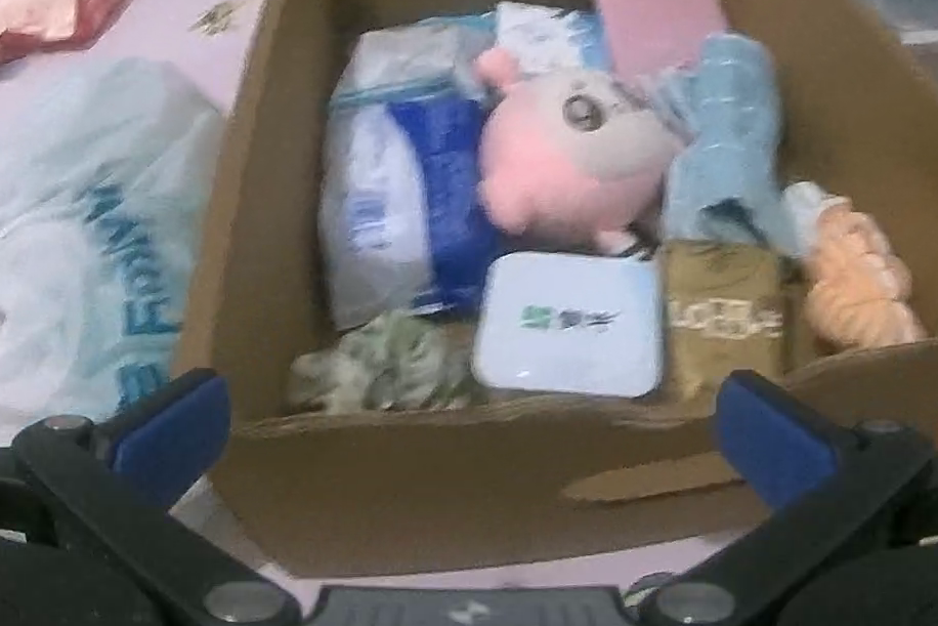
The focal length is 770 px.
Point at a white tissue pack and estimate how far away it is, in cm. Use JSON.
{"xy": [567, 327], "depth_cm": 27.2}
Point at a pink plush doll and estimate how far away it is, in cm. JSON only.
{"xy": [572, 153], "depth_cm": 33.1}
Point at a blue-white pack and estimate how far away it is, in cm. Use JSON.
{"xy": [398, 178], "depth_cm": 35.8}
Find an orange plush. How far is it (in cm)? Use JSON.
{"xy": [864, 291], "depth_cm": 29.6}
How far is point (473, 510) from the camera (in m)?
0.237
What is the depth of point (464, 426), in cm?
20.0
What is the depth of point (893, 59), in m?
0.310
